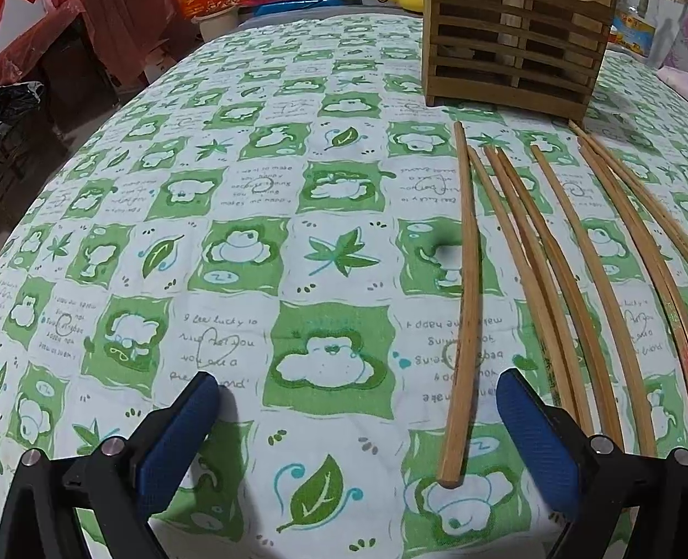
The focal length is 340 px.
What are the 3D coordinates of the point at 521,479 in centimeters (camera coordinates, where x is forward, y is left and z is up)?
(8.8, -5.8, -6.7)

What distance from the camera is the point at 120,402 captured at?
0.11m

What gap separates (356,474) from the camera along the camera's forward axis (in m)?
0.09

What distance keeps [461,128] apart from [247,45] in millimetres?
372

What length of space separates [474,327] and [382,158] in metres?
0.11

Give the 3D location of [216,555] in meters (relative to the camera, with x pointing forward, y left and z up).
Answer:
(0.077, 0.043, -0.089)

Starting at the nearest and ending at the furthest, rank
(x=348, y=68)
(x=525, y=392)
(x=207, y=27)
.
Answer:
(x=525, y=392)
(x=348, y=68)
(x=207, y=27)

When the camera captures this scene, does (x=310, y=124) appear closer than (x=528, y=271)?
No

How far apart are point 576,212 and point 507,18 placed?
14.9 cm

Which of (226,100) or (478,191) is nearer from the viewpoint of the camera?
(478,191)

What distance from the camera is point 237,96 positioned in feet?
0.85

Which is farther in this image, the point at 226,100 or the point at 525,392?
the point at 226,100

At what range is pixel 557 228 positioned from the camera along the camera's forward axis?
152mm

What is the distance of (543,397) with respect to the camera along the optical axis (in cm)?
10.5

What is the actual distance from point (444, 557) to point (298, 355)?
0.09 m

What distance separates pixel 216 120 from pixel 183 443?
0.782ft

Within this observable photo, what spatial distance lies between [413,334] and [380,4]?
777mm

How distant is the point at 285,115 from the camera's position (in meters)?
0.23

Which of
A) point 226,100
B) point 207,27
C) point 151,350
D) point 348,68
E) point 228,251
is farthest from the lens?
point 207,27

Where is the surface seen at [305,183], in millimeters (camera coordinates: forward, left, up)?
(178, 21, 52)

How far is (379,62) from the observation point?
290 millimetres

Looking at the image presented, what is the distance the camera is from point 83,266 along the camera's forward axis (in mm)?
153

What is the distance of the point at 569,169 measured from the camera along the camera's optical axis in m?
0.18
